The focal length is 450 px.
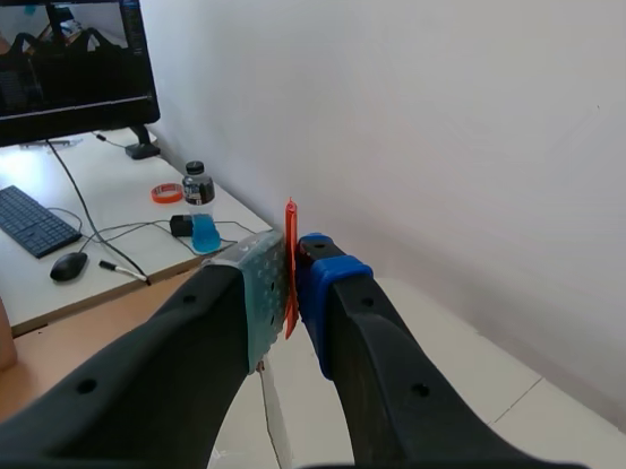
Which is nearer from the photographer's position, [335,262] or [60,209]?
[335,262]

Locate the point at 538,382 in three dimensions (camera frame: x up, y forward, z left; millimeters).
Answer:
(-180, 518, -273)

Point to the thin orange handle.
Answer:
[292,266]

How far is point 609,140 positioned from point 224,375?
1.860 ft

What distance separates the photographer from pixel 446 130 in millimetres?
682

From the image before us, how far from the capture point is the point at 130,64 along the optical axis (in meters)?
1.29

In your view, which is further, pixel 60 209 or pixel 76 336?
pixel 60 209

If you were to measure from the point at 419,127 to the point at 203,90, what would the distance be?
791mm

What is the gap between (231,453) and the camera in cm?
45.3

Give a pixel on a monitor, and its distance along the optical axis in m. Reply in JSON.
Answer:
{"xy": [58, 64], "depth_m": 1.200}

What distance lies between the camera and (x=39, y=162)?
4.970 ft

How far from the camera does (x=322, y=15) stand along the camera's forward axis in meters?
0.81

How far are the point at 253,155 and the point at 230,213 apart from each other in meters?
0.18

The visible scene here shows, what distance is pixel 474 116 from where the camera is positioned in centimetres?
63.6

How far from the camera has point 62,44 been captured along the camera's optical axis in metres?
1.19

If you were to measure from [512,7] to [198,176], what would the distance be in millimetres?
703

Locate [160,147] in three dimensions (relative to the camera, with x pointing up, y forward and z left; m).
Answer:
(0.325, 1.682, 0.569)

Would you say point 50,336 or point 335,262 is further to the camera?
point 50,336

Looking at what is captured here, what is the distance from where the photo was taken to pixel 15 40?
1132 millimetres
